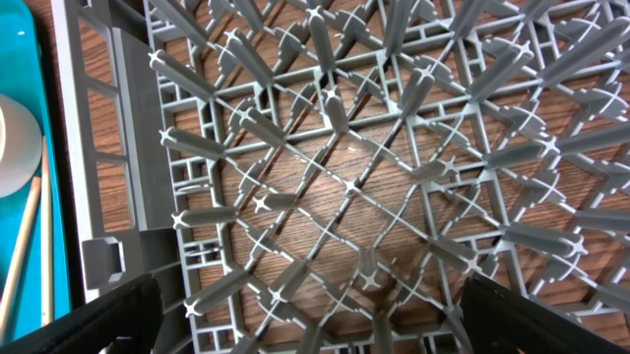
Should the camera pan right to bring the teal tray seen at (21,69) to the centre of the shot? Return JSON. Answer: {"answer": "no"}
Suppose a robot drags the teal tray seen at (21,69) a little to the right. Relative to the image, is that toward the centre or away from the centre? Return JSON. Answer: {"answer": "toward the centre"}
